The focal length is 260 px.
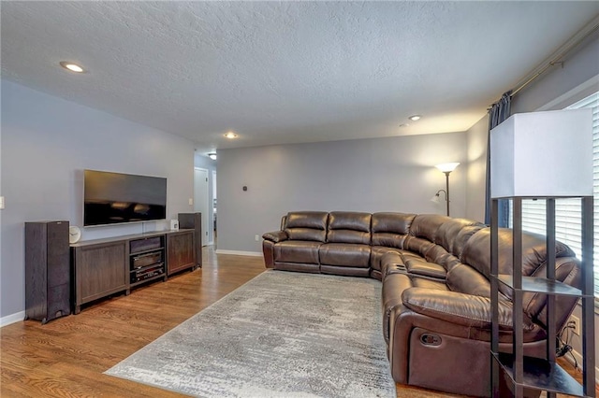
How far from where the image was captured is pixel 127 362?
6.24ft

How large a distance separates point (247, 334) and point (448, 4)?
282 cm

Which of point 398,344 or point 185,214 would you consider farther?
point 185,214

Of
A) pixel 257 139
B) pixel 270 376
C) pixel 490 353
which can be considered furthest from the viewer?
pixel 257 139

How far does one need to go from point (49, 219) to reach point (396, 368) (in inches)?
146

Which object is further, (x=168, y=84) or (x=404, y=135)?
(x=404, y=135)

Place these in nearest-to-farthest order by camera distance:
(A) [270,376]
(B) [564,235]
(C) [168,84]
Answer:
(A) [270,376], (B) [564,235], (C) [168,84]

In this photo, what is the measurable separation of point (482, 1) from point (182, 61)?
7.04 feet

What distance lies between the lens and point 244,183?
18.7ft

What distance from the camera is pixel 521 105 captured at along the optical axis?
2680mm

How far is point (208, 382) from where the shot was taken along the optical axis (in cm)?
169

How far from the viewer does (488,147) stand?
3.23m

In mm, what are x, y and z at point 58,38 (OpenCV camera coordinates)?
(-1722, -1147, 1837)

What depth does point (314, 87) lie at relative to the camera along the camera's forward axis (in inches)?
105

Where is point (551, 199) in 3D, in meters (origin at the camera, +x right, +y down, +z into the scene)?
(1.28, 0.00, 1.31)

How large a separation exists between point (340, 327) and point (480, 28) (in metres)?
2.59

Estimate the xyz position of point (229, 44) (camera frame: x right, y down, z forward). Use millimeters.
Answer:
(-519, -1152, 1912)

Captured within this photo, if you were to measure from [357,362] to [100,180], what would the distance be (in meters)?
3.54

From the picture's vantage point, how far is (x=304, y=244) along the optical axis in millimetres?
4309

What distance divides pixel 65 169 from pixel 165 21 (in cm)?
246

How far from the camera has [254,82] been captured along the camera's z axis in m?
2.55

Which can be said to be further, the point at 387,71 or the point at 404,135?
the point at 404,135

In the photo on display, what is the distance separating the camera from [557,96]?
213 cm
